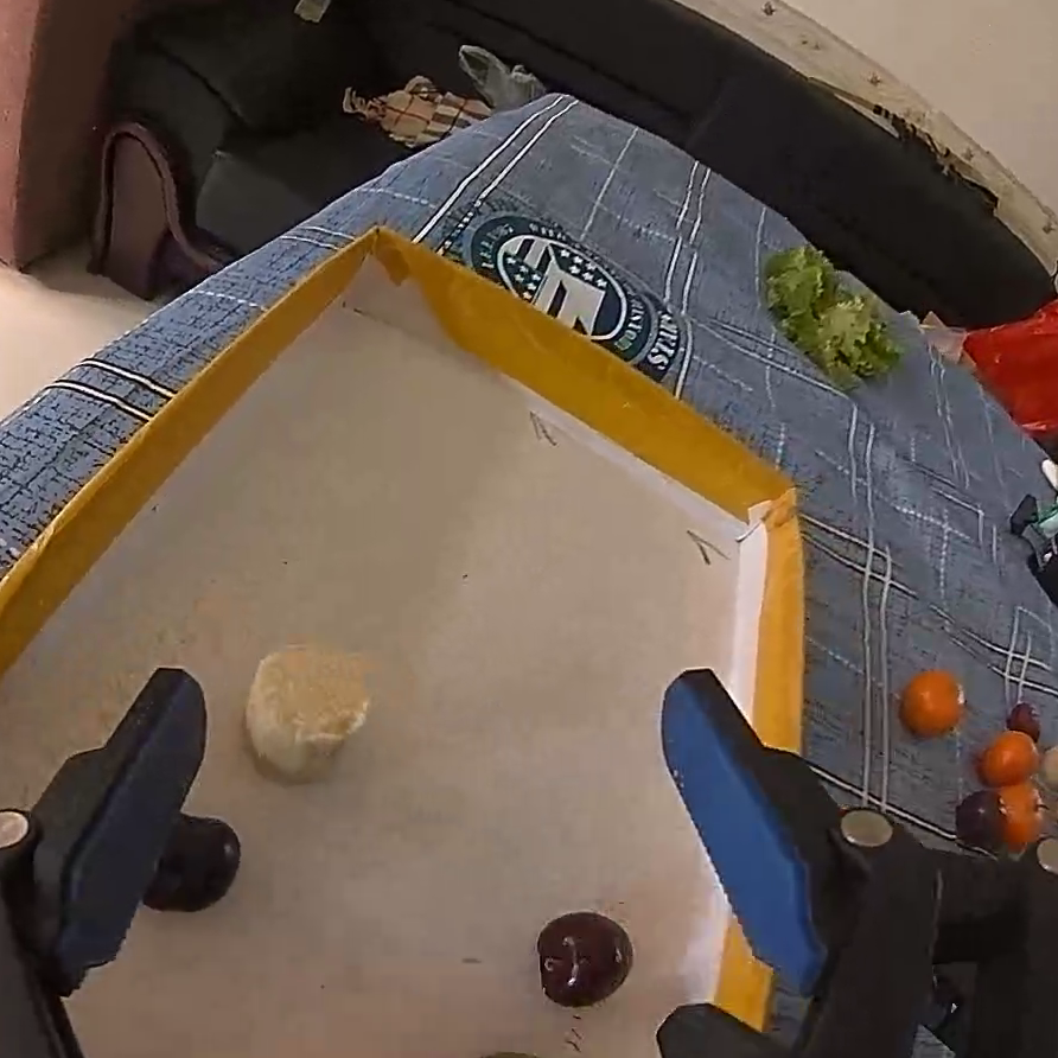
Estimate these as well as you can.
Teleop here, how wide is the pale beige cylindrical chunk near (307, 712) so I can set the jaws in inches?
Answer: 1.1 in
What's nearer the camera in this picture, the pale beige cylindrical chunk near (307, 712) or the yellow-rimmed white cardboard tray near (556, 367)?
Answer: The pale beige cylindrical chunk
